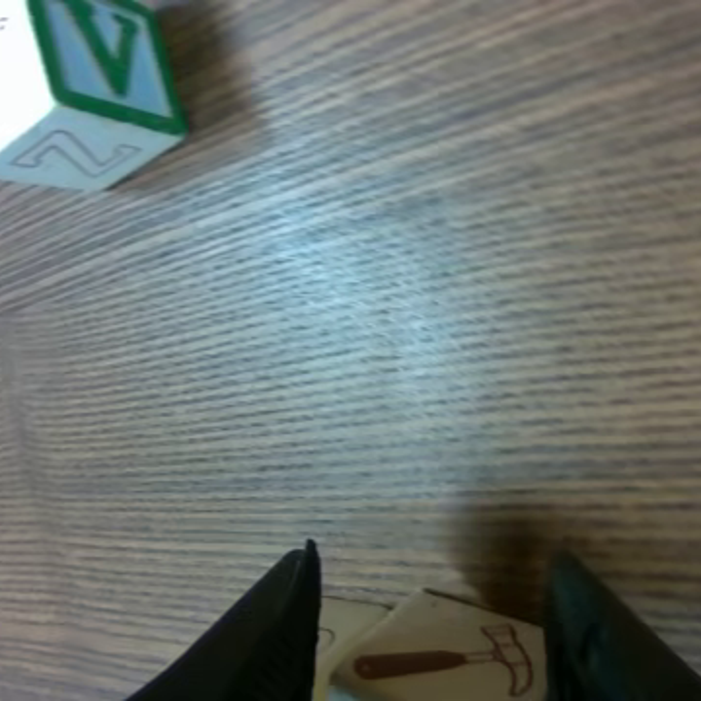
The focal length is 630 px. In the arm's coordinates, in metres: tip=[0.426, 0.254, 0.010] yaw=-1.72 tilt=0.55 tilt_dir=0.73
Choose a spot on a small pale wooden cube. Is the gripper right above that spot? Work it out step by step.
Small pale wooden cube: pixel (55, 84)
Where the gripper would land: (477, 536)
Offset right in the picture: about -0.067 m
Offset up in the picture: about 0.078 m
Picture right, in the arm's axes = (cos(yaw), sin(yaw)) = (cos(-1.72), sin(-1.72)) = (-0.149, -0.989)
Picture up, in the arm's axes = (-sin(yaw), cos(yaw)) = (0.989, -0.149)
Move = offset right * picture right + offset up * picture up = -0.067 * (-0.149, -0.989) + 0.078 * (0.989, -0.149) = (0.087, 0.055) m
Goal = tip + move = (0.426, 0.254) + (0.087, 0.055) = (0.513, 0.309) m
Length of the move = sqrt(0.087^2 + 0.055^2) = 0.103 m
Lined up (within 0.02 m)? 0.103 >= 0.02, so no
